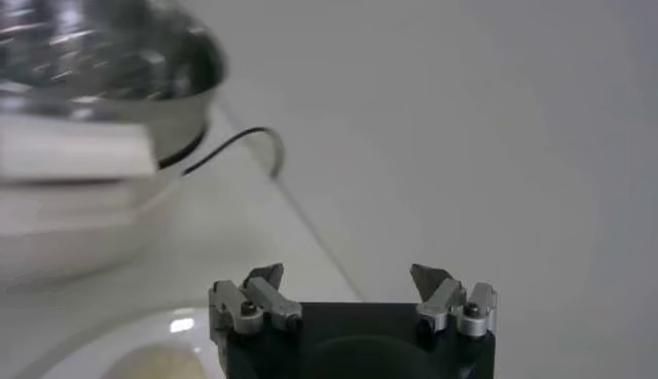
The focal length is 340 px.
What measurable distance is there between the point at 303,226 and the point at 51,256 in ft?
0.936

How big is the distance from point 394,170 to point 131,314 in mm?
366

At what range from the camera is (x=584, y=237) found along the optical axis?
32.7 centimetres

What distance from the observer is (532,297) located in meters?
0.365

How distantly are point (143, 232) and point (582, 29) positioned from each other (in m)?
0.499

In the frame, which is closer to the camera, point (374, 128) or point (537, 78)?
point (537, 78)

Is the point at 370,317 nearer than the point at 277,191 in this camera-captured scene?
Yes

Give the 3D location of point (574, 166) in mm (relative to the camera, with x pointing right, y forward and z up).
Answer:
(241, 333, 25)

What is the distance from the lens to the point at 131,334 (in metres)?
0.302

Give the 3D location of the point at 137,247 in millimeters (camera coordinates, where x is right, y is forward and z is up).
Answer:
(-209, 357, -60)

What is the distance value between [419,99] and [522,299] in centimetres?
27.8

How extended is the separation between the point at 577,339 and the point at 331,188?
0.368 metres

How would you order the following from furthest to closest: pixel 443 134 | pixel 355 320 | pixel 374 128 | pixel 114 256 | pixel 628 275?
pixel 374 128 > pixel 443 134 > pixel 114 256 > pixel 628 275 > pixel 355 320

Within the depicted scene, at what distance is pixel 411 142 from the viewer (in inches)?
18.73

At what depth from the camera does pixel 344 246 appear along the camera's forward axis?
0.510 metres

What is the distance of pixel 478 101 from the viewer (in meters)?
0.409

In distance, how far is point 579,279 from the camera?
1.085ft

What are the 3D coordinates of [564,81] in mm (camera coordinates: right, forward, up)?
(235, 338, 110)

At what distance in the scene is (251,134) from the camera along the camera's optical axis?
56.0cm

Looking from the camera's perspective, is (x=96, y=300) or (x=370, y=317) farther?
(x=96, y=300)

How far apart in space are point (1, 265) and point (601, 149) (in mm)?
553

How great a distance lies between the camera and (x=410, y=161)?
0.480 m

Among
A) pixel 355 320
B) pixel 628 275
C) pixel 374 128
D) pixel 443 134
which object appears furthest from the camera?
pixel 374 128
